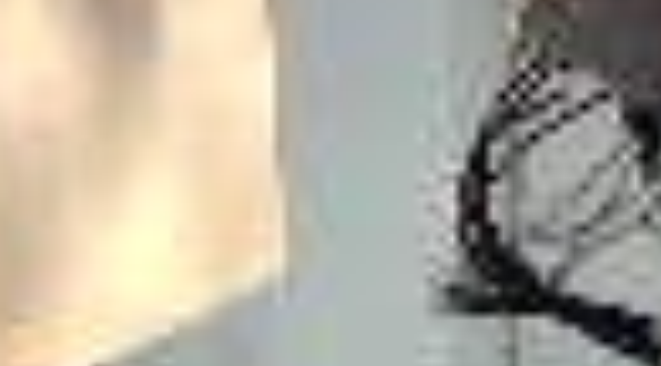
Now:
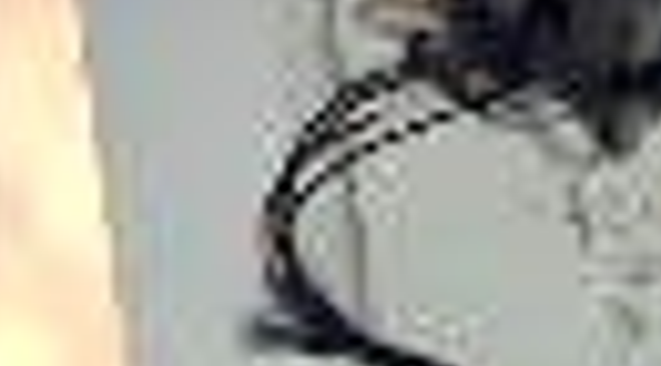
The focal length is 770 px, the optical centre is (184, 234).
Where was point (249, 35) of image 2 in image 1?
out of view
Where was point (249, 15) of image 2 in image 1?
out of view
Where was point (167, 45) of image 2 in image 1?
out of view
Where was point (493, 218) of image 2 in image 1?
out of view
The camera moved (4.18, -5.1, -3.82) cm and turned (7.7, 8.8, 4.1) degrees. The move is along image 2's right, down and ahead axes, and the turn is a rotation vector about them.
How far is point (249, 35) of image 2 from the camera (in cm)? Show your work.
Same point in image 1: out of view, so can't triangulate
Estimated depth ≈ 114.4 cm
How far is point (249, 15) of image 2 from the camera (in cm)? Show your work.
Same point in image 1: out of view, so can't triangulate
Estimated depth ≈ 113.8 cm
